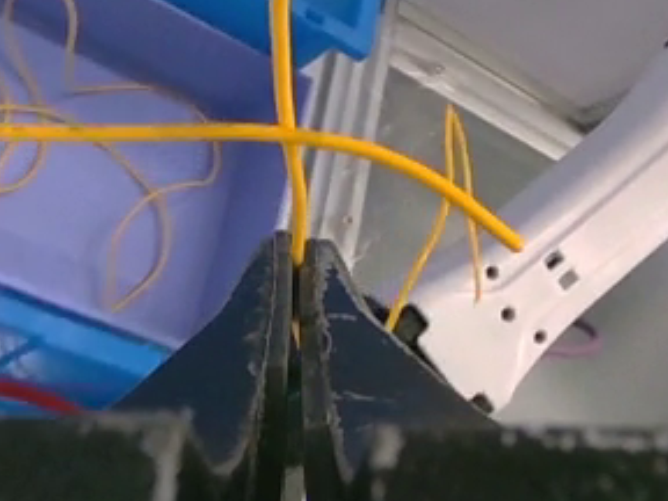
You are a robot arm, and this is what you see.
1. depth of the surface at (66,209)
(in metres) Round it. Reply in plain English.
Approximately 0.46 metres.
2. depth of the surface at (121,383)
(in metres) Round it. Reply in plain English.
Approximately 0.37 metres.
3. depth of the surface at (337,38)
(in metres) Round it. Reply in plain English.
Approximately 0.45 metres.
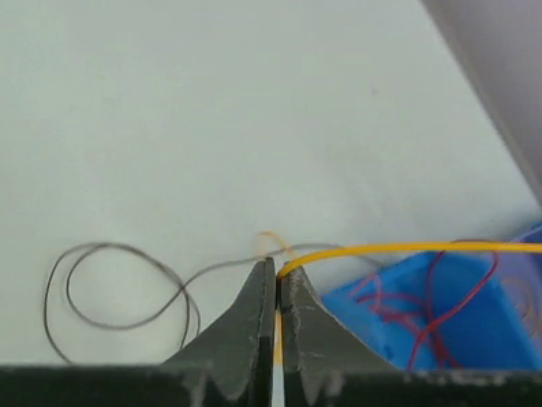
4. depth of the surface at (468,194)
(in metres) Round it. Reply in plain English.
Approximately 0.69 metres.
5. depth of the surface at (159,232)
(in metres) Round it. Reply in plain English.
Approximately 0.52 metres.
6. depth of the surface at (246,232)
(in metres) Round it. Reply in plain English.
Approximately 0.56 metres.
